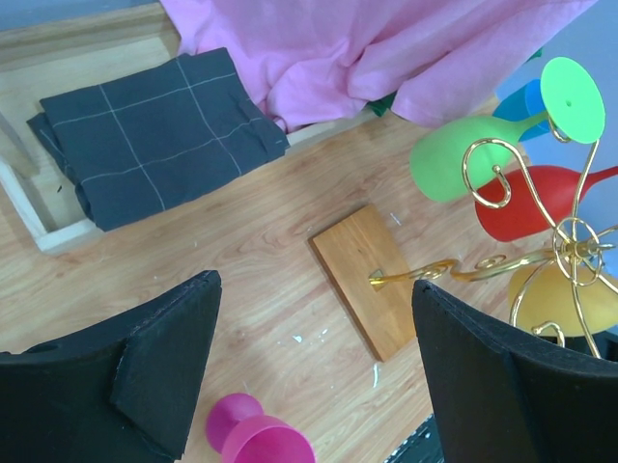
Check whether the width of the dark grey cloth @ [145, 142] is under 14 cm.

no

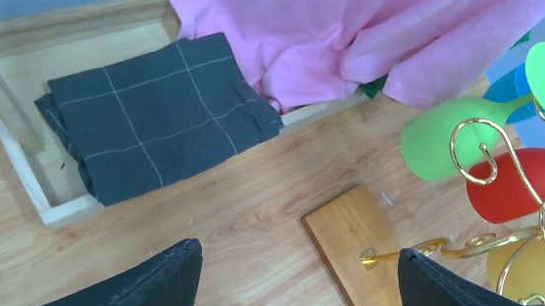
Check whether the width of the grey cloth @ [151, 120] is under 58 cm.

yes

